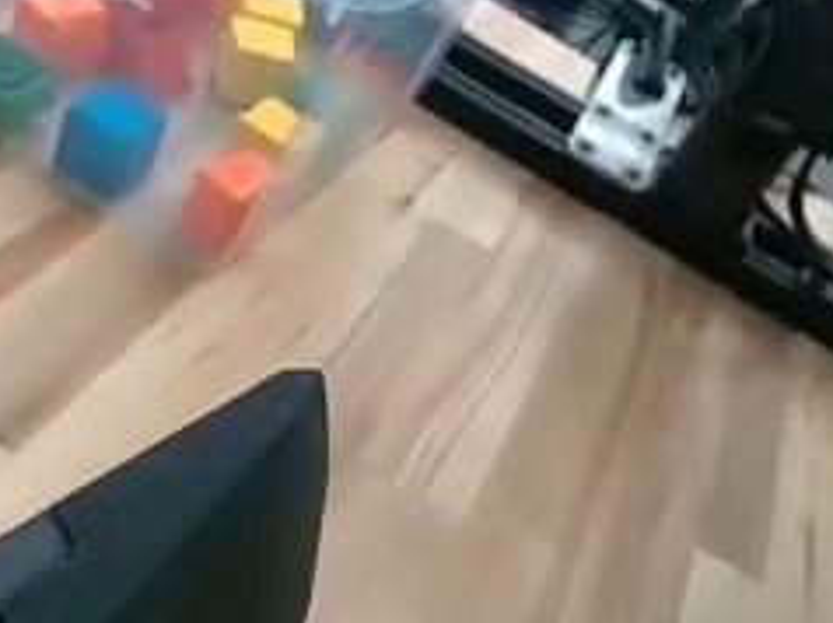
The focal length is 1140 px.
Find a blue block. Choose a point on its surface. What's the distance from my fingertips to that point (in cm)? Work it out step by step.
Where the fingertips would meet: at (630, 428), depth ~ 11.0 cm
Blue block: at (110, 134), depth ~ 42.9 cm
Ahead = object depth - fingertip depth = 42.9 - 11.0 = 31.9 cm
Right of the fingertips ~ -16.7 cm
Down from the fingertips ~ -5.5 cm
Total distance = sqrt(ahead**2 + right**2 + down**2) = sqrt(31.9**2 + (-16.7)**2 + (-5.5)**2) = 36.4 cm
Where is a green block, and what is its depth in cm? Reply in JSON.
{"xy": [1, 82], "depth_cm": 43.6}
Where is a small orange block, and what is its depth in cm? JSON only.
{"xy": [232, 180], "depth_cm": 42.3}
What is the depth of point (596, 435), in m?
0.48
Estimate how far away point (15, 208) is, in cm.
42.9
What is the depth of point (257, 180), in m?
0.42
